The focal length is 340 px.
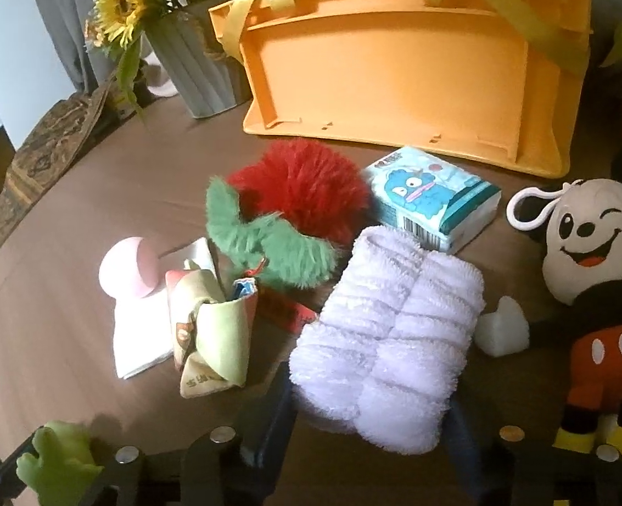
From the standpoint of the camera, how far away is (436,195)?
0.163 meters

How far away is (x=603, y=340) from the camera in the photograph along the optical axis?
81 mm

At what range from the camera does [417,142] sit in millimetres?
227

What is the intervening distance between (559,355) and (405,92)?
19.3 cm

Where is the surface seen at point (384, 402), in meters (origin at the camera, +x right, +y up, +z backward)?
(0.020, -0.043, -0.088)

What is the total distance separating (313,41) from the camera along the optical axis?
21.9 centimetres

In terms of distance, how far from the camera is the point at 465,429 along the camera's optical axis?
7.2 cm

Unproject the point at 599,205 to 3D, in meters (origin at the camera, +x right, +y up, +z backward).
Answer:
(0.115, 0.023, -0.100)

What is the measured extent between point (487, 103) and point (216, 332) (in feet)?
0.672

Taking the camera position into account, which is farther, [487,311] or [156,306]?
[156,306]

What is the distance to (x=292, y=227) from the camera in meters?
0.144

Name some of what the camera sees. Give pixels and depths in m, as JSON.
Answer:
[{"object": "patterned folded cloth", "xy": [213, 335], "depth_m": 0.131}, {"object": "folded lilac fluffy towel", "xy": [394, 330], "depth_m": 0.102}, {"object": "Mickey Mouse plush", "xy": [608, 286], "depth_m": 0.090}, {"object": "tissue pack", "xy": [432, 198], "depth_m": 0.162}, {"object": "orange basket", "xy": [416, 66], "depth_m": 0.193}]

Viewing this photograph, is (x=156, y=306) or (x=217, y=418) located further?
(x=156, y=306)

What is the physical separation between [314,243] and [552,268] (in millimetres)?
105

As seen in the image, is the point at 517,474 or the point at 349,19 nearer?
the point at 517,474

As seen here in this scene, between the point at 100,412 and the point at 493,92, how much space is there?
1.000 feet

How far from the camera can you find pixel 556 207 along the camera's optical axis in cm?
12.7

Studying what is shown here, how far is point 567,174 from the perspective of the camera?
19.3cm
